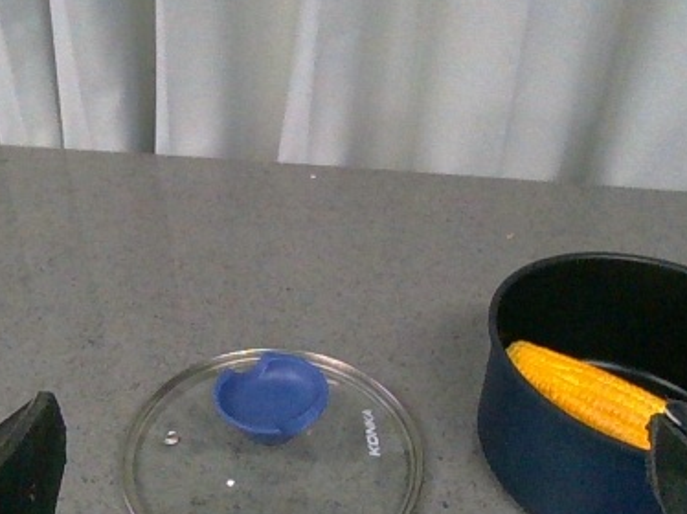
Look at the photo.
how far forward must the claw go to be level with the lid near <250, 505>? approximately 196 millimeters
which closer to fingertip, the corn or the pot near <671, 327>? the corn
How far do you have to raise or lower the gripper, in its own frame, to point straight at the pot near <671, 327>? down 185 millimeters
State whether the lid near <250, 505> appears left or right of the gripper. left
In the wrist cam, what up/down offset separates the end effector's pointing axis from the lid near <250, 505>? down 232 millimeters
